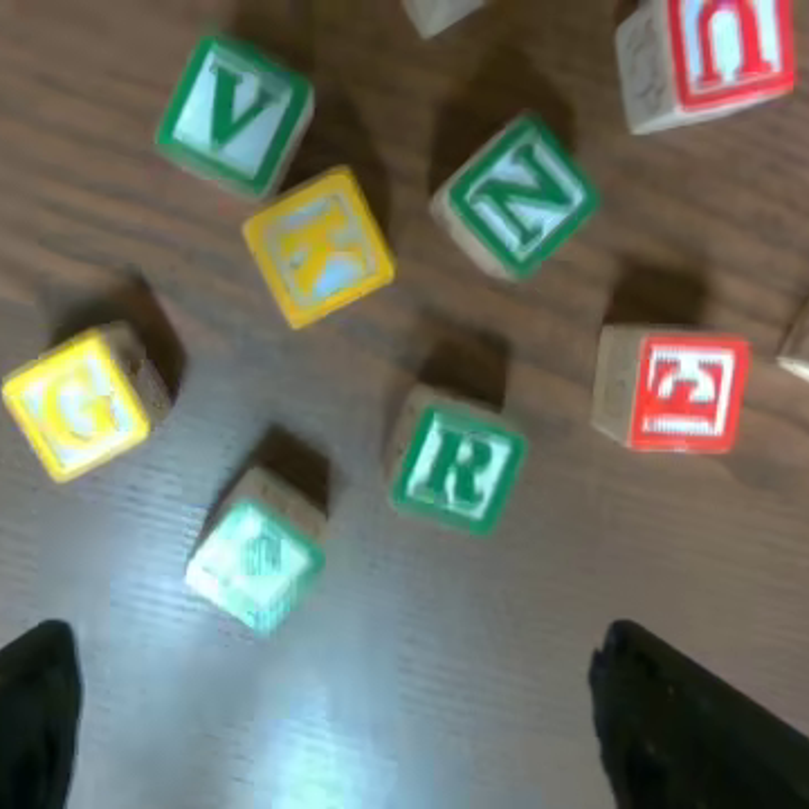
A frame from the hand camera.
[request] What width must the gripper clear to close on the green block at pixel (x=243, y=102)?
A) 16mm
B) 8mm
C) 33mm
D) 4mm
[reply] C) 33mm
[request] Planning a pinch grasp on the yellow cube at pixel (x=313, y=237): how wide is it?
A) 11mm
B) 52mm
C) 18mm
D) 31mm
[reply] D) 31mm
